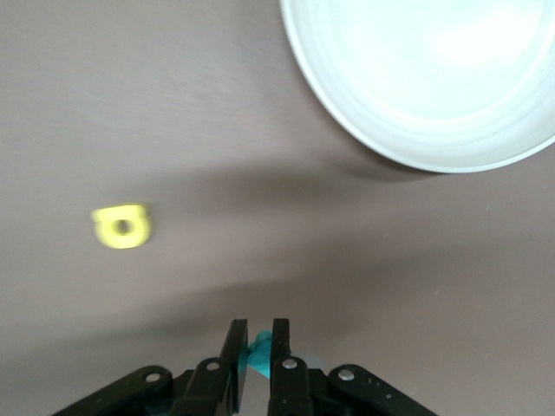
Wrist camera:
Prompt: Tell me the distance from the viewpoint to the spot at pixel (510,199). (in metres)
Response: 0.225 m

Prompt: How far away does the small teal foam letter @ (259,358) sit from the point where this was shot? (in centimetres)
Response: 15.1 cm

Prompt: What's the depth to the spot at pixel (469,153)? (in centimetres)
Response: 19.8 cm

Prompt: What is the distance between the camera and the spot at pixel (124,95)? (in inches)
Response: 7.3 in

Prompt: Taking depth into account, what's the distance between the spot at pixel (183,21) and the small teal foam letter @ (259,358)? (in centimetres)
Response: 17.8 cm

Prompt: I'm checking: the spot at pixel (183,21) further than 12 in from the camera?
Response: No

